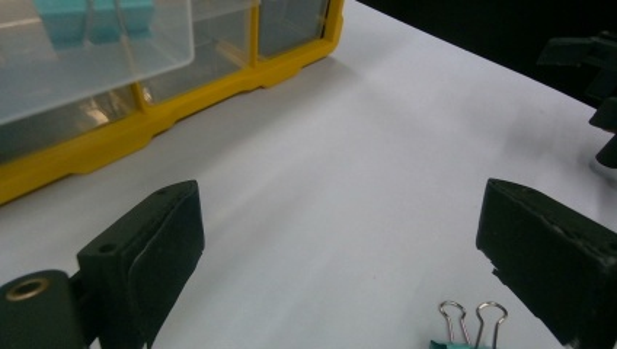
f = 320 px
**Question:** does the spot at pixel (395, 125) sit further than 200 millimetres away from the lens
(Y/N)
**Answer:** Y

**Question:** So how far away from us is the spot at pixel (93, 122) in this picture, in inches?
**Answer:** 9.2 inches

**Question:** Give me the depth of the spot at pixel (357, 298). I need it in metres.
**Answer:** 0.208 metres

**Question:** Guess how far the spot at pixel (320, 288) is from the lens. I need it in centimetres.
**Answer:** 20.9 centimetres

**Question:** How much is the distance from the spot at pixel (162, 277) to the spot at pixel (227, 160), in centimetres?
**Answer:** 20.6 centimetres

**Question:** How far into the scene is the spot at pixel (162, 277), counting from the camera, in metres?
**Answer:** 0.071 metres

